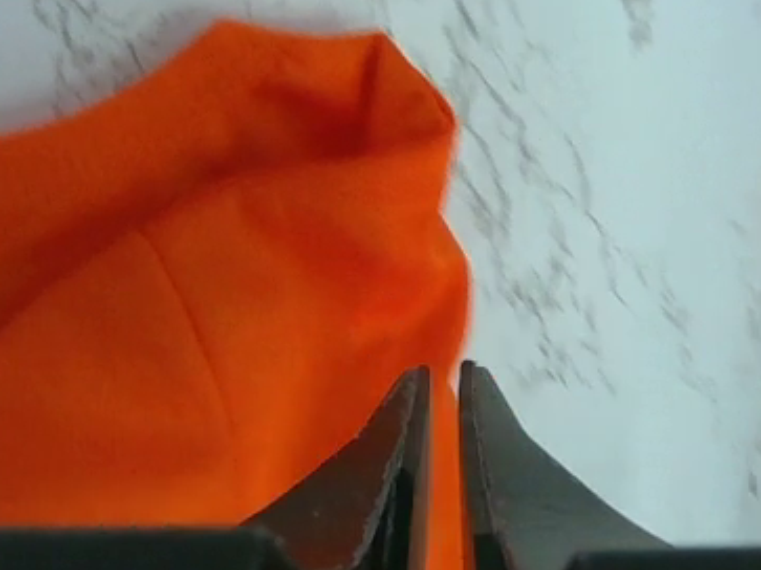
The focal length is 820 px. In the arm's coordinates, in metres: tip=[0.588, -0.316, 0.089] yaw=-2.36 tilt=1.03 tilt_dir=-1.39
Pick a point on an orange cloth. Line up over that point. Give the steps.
Orange cloth: at (128, 311)
Spot straight below the gripper: (293, 345)
Error right in the picture ≈ -0.038 m
Error up in the picture ≈ 0.012 m
Picture right, in the arm's axes = (cos(yaw), sin(yaw)) = (cos(-2.36), sin(-2.36)) = (-0.710, -0.704)
Picture up, in the arm's axes = (-sin(yaw), cos(yaw)) = (0.704, -0.710)
Move = error right · picture right + error up · picture up = -0.038 · (-0.710, -0.704) + 0.012 · (0.704, -0.710) = (0.035, 0.018) m
Target = tip + move = (0.588, -0.316) + (0.035, 0.018) = (0.623, -0.298) m
Length of the move = √(0.035² + 0.018²) = 0.039 m
Lined up before moving (within 0.02 m)? 0.039 ≥ 0.02, so no
